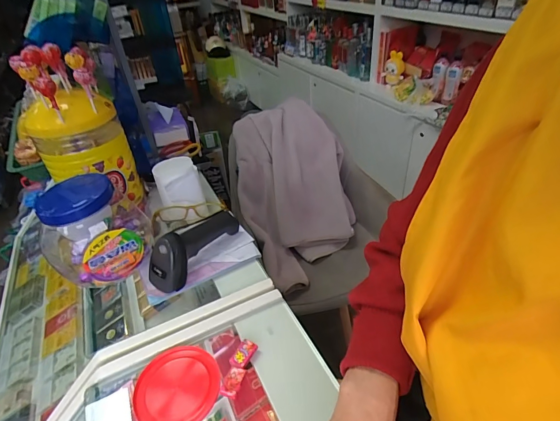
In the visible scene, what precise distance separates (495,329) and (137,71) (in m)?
1.192

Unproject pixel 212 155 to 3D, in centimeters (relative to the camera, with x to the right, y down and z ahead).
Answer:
(-37.1, -30.3, 192.1)

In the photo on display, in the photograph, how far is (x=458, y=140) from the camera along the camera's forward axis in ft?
0.683

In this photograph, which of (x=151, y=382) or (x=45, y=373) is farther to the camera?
(x=45, y=373)

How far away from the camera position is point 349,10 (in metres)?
1.732

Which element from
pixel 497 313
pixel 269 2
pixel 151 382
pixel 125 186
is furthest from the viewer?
pixel 269 2

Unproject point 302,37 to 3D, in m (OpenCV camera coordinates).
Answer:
(0.139, -1.052, 2.126)

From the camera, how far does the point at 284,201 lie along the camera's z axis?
118.1 centimetres

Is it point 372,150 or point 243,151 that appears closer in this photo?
point 243,151

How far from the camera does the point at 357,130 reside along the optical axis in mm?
1561

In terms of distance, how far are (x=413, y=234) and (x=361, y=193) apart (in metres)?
1.022

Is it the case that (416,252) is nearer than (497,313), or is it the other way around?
(497,313)

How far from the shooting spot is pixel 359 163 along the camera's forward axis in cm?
151.3

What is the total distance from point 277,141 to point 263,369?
0.879 m

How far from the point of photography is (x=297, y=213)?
1.178m

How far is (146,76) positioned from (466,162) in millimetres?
1140

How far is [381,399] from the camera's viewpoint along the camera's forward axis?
302 mm

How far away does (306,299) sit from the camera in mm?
1049

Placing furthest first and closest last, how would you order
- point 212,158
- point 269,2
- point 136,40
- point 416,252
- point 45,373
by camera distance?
point 269,2, point 212,158, point 136,40, point 45,373, point 416,252

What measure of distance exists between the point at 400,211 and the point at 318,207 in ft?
2.627

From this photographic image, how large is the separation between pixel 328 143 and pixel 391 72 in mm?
655

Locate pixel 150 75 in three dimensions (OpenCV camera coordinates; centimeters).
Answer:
(-41.8, -43.5, 112.4)

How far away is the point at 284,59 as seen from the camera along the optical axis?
8.004 ft
